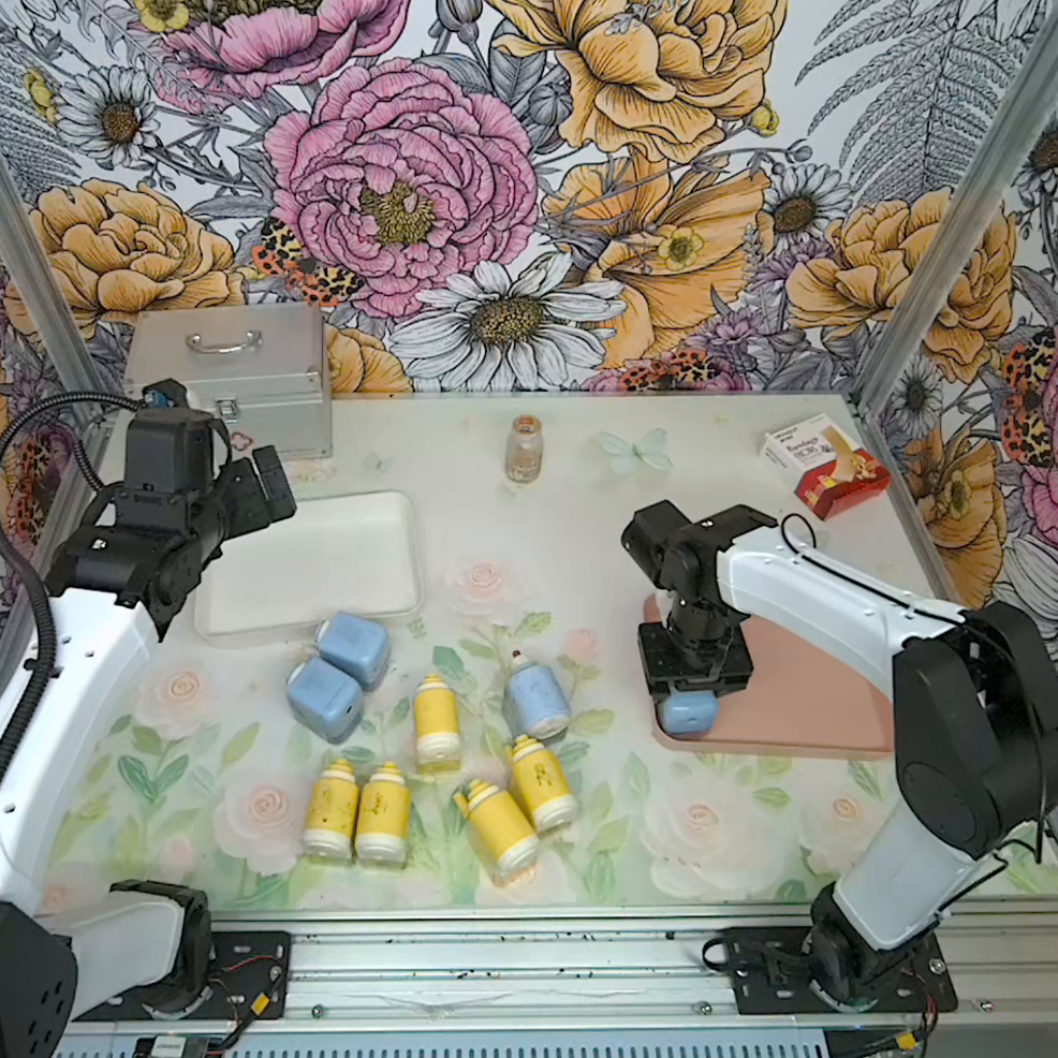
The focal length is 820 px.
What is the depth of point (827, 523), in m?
1.09
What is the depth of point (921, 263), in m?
1.09
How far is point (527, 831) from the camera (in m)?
0.77
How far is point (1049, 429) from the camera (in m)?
0.91
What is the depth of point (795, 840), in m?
0.83
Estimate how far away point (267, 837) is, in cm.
83.5
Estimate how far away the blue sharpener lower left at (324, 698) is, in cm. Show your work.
Opposite edges: (292, 666), (357, 731)
Physical span ≈ 9.7 cm
Span in the image = sqrt((357 - 292)^2 + (731 - 666)^2) = 92 px
Depth = focal length * physical span / span in the image = 820 * 9.7 / 92 = 86.5 cm
